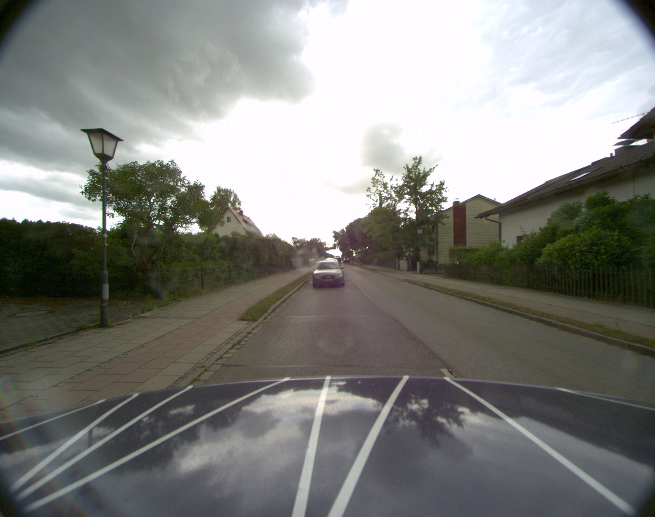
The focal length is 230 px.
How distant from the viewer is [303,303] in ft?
28.2

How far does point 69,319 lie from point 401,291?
11432 mm

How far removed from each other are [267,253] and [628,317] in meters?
19.4

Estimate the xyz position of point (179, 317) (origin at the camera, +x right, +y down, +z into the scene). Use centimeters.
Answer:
(-407, 155, 628)

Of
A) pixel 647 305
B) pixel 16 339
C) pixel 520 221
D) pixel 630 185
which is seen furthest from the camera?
pixel 520 221

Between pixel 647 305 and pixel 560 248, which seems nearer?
pixel 647 305

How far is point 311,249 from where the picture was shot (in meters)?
38.9

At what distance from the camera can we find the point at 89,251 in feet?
26.3

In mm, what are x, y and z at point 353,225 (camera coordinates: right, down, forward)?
(6879, -9899, 64570)

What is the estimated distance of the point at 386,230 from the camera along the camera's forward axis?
25.5 meters

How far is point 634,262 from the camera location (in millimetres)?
6522

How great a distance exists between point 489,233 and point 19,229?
35.5 metres

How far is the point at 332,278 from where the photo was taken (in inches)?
464

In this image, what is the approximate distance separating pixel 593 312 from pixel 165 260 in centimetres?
1548

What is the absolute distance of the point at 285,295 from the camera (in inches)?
383

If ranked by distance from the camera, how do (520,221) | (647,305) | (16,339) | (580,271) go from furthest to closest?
(520,221), (580,271), (647,305), (16,339)

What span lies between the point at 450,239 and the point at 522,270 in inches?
750

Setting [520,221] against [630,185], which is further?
[520,221]

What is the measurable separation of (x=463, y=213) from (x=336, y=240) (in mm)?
41939

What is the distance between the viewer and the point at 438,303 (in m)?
8.22

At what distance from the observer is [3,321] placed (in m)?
5.56

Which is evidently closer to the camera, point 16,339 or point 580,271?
point 16,339

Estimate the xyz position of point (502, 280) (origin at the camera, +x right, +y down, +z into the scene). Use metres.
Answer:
(8.14, 0.91, 10.80)
